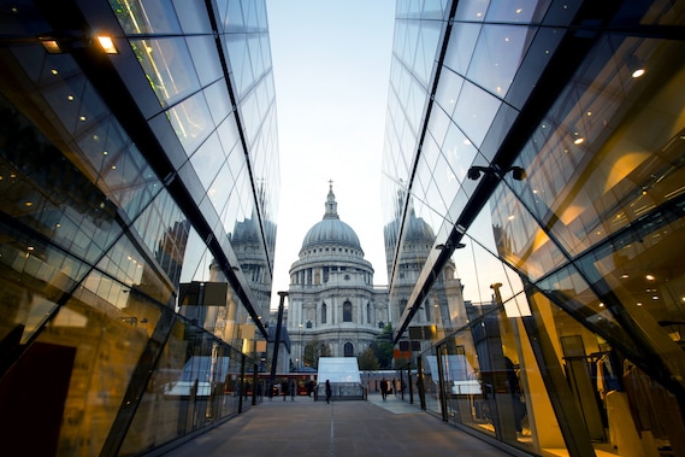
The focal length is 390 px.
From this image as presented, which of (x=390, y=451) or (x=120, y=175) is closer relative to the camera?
(x=120, y=175)

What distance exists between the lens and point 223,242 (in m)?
14.8

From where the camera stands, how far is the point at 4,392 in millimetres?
6273

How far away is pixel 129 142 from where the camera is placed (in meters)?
6.99

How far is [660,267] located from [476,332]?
25.1ft

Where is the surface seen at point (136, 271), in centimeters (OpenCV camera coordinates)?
(-422, 88, 779)

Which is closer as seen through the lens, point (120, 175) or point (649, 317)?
point (649, 317)

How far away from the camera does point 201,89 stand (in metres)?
9.95

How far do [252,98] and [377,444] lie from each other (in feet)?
45.3

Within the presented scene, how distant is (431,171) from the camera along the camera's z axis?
1530 centimetres

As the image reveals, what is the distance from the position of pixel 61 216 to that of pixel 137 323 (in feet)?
12.1

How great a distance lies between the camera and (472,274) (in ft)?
40.6

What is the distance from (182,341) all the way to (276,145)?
20100 millimetres

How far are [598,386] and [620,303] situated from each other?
7.19 feet

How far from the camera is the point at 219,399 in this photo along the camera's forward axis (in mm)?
15998

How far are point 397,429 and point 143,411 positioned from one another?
882 centimetres

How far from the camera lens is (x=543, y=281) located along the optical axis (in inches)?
299

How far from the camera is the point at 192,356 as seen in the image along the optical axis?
1193 centimetres

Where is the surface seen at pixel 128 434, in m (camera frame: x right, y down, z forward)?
(-4.26, 4.09, 7.61)

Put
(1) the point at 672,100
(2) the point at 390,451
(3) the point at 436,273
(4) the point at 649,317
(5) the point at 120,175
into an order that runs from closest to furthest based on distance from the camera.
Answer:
(1) the point at 672,100 → (4) the point at 649,317 → (5) the point at 120,175 → (2) the point at 390,451 → (3) the point at 436,273

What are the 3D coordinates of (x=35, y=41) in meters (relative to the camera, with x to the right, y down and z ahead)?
(-3.38, -2.06, 4.12)

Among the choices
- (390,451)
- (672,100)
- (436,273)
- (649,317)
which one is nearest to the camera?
(672,100)

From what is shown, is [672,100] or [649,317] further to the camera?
[649,317]
